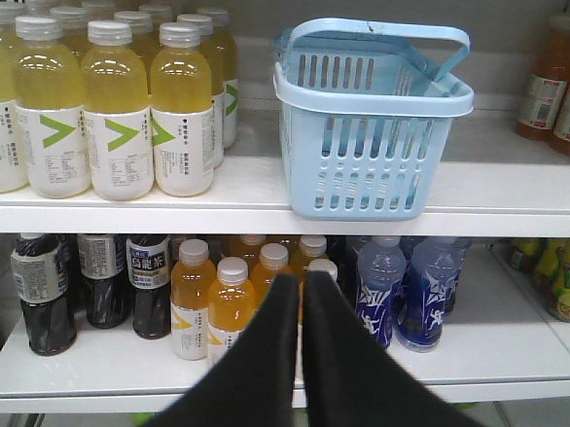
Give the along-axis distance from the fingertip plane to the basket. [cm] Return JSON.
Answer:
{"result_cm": 33.4}
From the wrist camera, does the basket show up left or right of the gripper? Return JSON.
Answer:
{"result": "right"}
